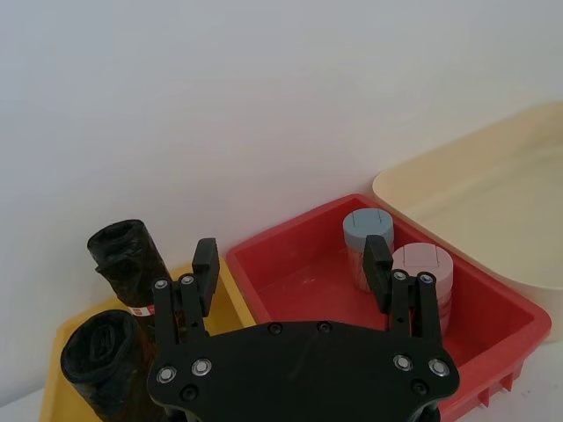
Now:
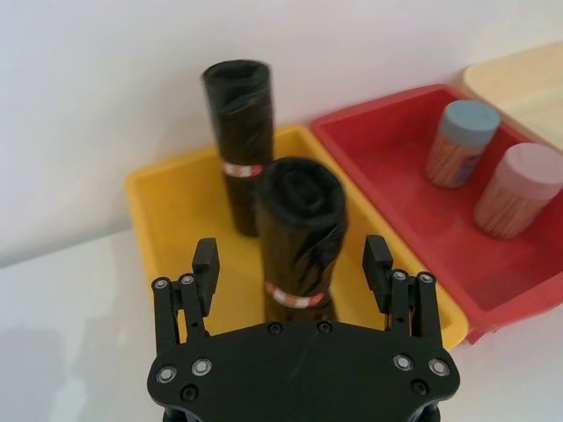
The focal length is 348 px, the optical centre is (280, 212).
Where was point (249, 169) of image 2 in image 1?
[146, 309]
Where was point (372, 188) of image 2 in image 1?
[265, 311]
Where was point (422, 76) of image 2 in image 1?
[334, 191]
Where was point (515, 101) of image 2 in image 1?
[451, 191]
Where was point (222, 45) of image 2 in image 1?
[121, 208]
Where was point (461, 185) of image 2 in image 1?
hidden
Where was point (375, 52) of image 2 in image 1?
[272, 183]
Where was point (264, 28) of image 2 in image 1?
[154, 189]
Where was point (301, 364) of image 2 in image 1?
on the gripper
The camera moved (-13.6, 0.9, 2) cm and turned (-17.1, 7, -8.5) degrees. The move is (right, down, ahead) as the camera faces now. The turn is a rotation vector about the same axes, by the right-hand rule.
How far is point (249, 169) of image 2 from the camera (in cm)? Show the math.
Same point in image 1: (146, 309)
Lens distortion: small
With the camera's turn undone = (146, 309) rotated by (17.1, -7, 8.5) degrees = (94, 181)
Disparity in x = 94 − 249 = -155 px
Pixels from centre = 94 − 280 = -186 px
Depth = (focal length × move right − pixels from centre × move ahead) ÷ disparity = (348 × (-13.6) − (-186) × 2) ÷ (-155) = (-4732.8 − (-372)) ÷ (-155) = -4360.8 ÷ (-155) = 28.1 cm
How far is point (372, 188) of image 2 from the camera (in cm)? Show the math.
Same point in image 1: (265, 311)
Lens distortion: small
With the camera's turn undone = (265, 311) rotated by (17.1, -7, 8.5) degrees = (217, 199)
Disparity in x = 217 − 372 = -155 px
Pixels from centre = 217 − 280 = -63 px
Depth = (focal length × move right − pixels from centre × move ahead) ÷ disparity = (348 × (-13.6) − (-63) × 2) ÷ (-155) = (-4732.8 − (-126)) ÷ (-155) = -4606.8 ÷ (-155) = 29.7 cm
